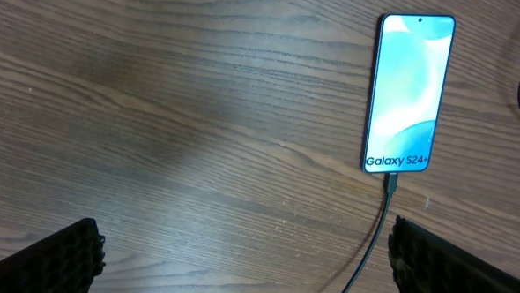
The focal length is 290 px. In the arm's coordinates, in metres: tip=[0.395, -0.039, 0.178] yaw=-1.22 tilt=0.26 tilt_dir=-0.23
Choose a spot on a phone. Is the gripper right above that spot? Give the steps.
Phone: pixel (412, 49)
Where the gripper would land: (209, 124)
Offset right in the picture ~ 0.193 m
Offset up in the picture ~ 0.072 m
Picture right, in the arm's axes = (cos(yaw), sin(yaw)) = (cos(-1.22), sin(-1.22)) = (0.344, -0.939)
Picture up, in the arm's axes = (-sin(yaw), cos(yaw)) = (0.939, 0.344)
Move = offset right * picture right + offset up * picture up = 0.193 * (0.344, -0.939) + 0.072 * (0.939, 0.344) = (0.134, -0.156) m
Goal = tip + move = (0.395, -0.039) + (0.134, -0.156) = (0.529, -0.195) m
Distance to move = sqrt(0.134**2 + (-0.156)**2) = 0.206 m
Lined up (within 0.02 m)? 0.206 >= 0.02, so no
